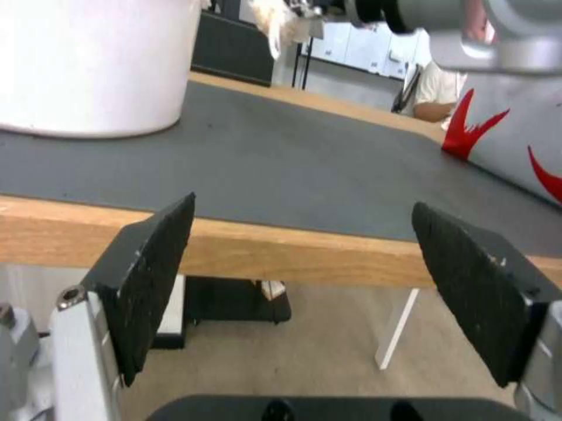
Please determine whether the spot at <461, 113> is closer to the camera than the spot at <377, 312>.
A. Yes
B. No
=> A
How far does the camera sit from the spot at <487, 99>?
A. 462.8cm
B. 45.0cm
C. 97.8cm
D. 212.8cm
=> B
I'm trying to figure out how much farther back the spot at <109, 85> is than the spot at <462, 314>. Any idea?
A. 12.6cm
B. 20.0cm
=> A
